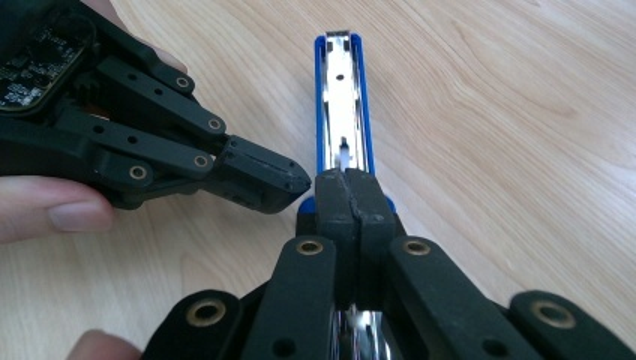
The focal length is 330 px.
- Let me know the depth of the point at 432,78.
(a) 20 cm (b) 32 cm
- a
- Give me the range from the camera to the point at 17,111.
(a) 6 cm (b) 3 cm (c) 2 cm (d) 9 cm
- d
- In this picture, how far from the camera is the point at 209,149?
(a) 14 cm (b) 5 cm (c) 8 cm
- a
